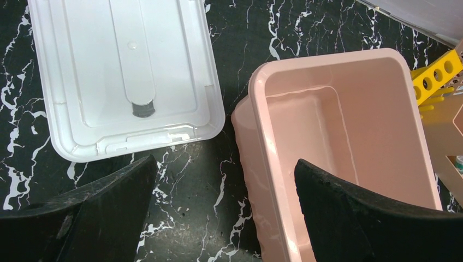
Estimate the white lid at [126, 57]'s position minus the fingertip point, component-wise along the camera axes x right, y down, z forward, in centimetres. (-13.6, -12.3, 17.2)
